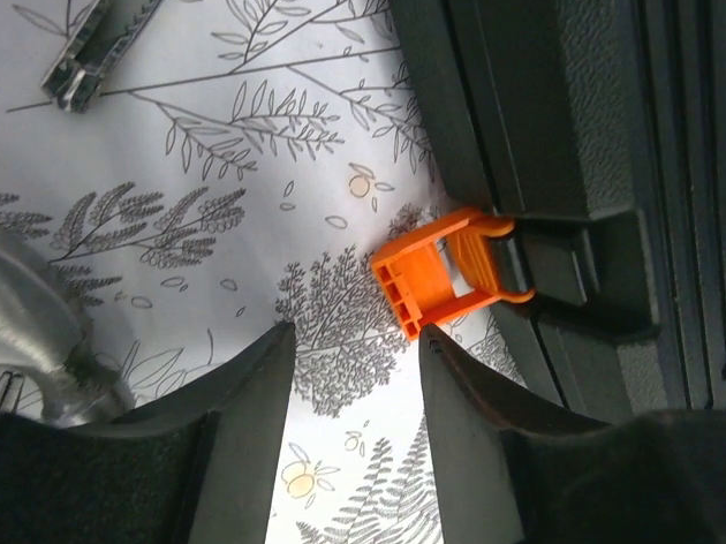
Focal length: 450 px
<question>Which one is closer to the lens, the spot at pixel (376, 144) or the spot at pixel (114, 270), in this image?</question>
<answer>The spot at pixel (114, 270)</answer>
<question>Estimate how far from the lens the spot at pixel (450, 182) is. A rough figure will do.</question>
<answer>15 cm</answer>
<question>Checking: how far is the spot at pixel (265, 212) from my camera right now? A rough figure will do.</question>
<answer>14 cm</answer>
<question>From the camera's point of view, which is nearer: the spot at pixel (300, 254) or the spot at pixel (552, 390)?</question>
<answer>The spot at pixel (300, 254)</answer>
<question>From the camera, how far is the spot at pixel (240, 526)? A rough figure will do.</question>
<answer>8 cm</answer>
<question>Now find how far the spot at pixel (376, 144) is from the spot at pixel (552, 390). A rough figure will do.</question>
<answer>12 cm</answer>
